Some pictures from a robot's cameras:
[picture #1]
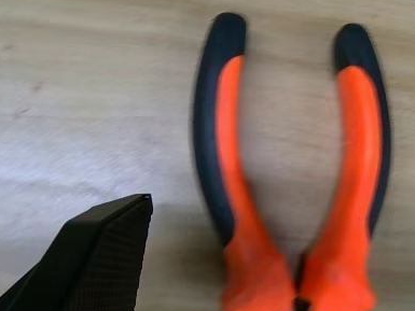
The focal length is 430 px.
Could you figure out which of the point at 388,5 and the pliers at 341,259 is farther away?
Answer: The point at 388,5 sits farther back.
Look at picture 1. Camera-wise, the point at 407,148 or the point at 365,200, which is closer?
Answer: The point at 365,200.
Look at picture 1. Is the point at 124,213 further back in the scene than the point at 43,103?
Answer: No.
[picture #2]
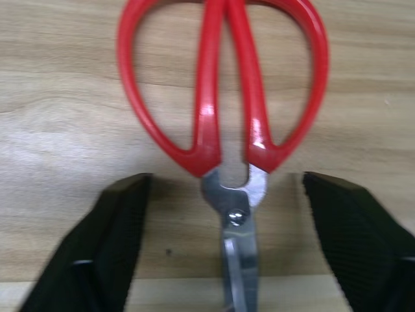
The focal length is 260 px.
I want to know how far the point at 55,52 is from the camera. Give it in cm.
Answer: Somewhere near 10.1 centimeters.
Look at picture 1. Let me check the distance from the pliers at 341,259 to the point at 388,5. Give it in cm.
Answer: Roughly 10.2 centimeters in a straight line.
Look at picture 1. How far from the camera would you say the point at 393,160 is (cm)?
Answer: It's about 15.1 centimeters away.
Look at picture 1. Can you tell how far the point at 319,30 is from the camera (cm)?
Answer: That's 15.7 centimeters.
